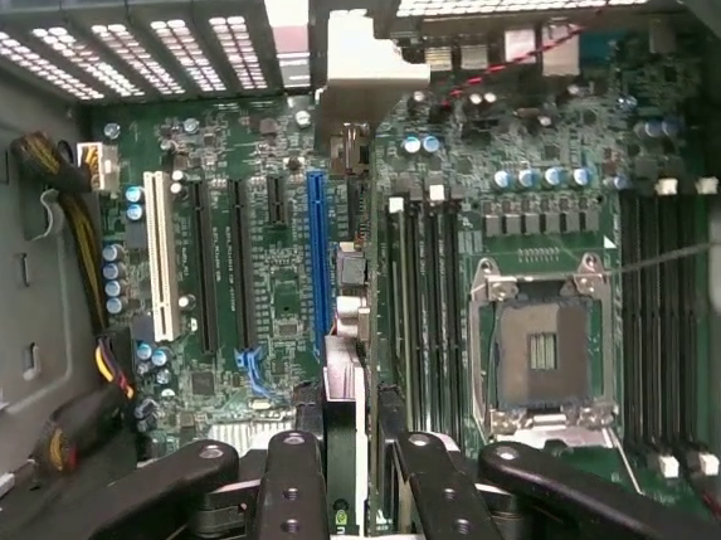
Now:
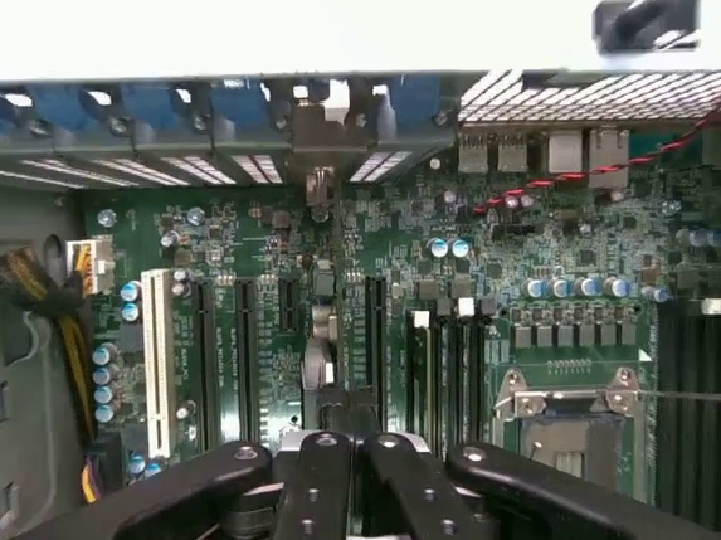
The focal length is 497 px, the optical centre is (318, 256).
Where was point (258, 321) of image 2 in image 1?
[250, 219]
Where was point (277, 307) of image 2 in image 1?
[267, 206]
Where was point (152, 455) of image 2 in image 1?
[158, 339]
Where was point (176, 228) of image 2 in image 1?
[174, 137]
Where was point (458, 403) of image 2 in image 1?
[436, 291]
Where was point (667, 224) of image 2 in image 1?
[625, 119]
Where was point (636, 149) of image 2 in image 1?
[588, 44]
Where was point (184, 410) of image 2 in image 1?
[185, 301]
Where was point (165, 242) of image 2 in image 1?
[164, 146]
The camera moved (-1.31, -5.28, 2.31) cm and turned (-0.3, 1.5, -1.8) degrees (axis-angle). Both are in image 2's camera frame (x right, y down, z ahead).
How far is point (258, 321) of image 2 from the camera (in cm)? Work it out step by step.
Same point in image 1: (250, 219)
Lens distortion: small
With the camera's turn undone = (250, 219) rotated by (0.3, -1.5, 1.8) degrees = (238, 214)
Shift in y = 214 - 321 = -107 px
Pixels from centre = 214 - 256 = -42 px
Depth = (focal length · move down - pixels from centre · move ahead) / shift = (497 · (-5.28) - (-42) · 2.31) / (-107) = (-2624.16 - (-97.02)) / (-107) = -2527.14 / (-107) = 23.6 cm
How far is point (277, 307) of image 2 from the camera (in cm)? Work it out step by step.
Same point in image 1: (267, 206)
Lens distortion: small
With the camera's turn undone = (267, 206) rotated by (0.3, -1.5, 1.8) degrees = (255, 201)
Shift in y = 201 - 307 = -106 px
Pixels from centre = 201 - 256 = -55 px
Depth = (focal length · move down - pixels from centre · move ahead) / shift = (497 · (-5.28) - (-55) · 2.31) / (-106) = (-2624.16 - (-127.05)) / (-106) = -2497.11 / (-106) = 23.6 cm
